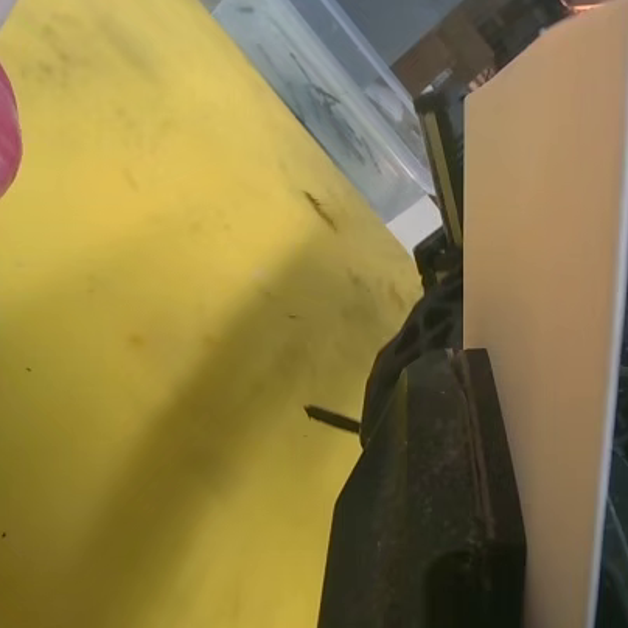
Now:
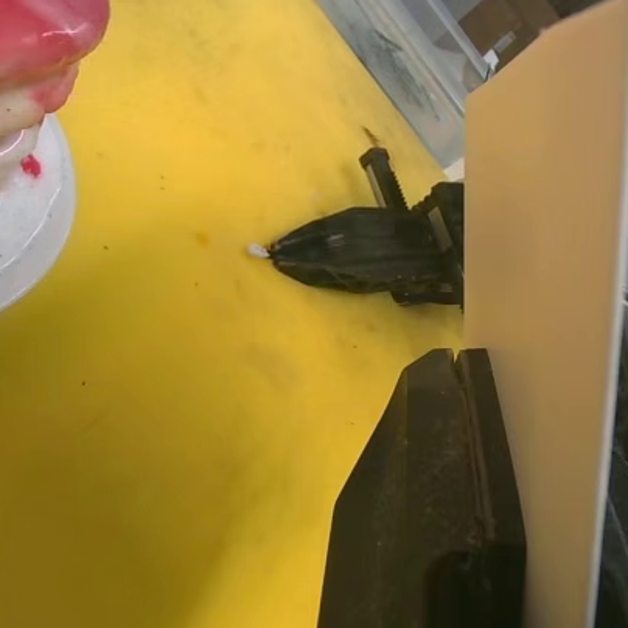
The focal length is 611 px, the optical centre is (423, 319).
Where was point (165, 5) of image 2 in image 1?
[91, 86]
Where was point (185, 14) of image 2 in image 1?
[113, 94]
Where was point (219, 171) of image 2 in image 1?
[154, 261]
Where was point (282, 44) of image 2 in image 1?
[217, 112]
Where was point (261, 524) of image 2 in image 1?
out of view
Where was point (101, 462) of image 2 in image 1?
[29, 625]
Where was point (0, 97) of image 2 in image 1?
out of view
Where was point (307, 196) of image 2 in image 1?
[248, 274]
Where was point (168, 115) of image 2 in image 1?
[97, 207]
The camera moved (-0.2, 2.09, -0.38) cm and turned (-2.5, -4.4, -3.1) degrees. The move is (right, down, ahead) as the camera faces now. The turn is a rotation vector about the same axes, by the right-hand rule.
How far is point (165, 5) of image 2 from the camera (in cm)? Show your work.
Same point in image 1: (91, 86)
Lens distortion: too large to triangulate
Depth by eye ≈ 26.3 cm
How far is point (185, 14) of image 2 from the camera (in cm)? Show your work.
Same point in image 1: (113, 94)
Lens distortion: small
With the camera's turn undone = (113, 94) rotated by (2.5, 4.4, 3.1) degrees = (178, 57)
Shift in y = 57 − 14 = 43 px
Pixels from centre = 57 − 319 = -262 px
Depth = (focal length × move down − pixels from centre × move ahead) / shift = (611 × 2.09 − (-262) × (-0.38)) / 43 = (1276.99 − 99.56) / 43 = 1177.43 / 43 = 27.4 cm
